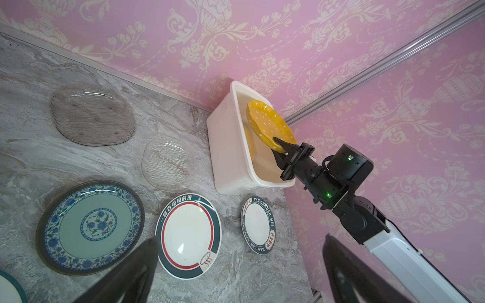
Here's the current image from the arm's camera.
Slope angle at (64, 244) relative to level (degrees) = 3
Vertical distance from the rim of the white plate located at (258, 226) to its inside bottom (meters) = 0.010
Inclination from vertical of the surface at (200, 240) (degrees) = 89
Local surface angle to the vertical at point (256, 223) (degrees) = 86
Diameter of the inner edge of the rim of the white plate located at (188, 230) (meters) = 0.162
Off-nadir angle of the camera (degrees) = 54
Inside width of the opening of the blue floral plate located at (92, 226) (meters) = 0.137
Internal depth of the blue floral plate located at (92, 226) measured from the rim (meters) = 0.013
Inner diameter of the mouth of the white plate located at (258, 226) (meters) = 0.154
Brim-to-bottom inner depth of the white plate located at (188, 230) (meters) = 0.013
